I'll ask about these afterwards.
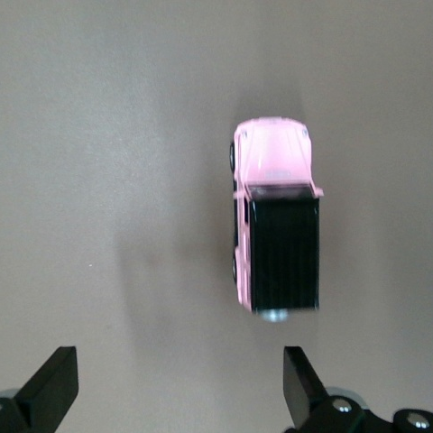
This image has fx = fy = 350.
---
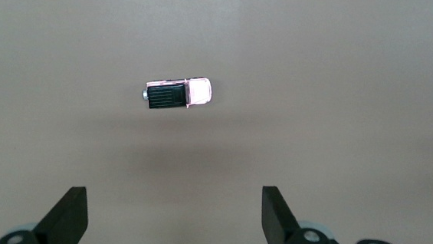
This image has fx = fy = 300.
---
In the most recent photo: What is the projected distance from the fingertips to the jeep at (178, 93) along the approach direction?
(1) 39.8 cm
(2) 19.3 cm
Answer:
1
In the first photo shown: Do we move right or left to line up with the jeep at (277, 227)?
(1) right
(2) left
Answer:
1
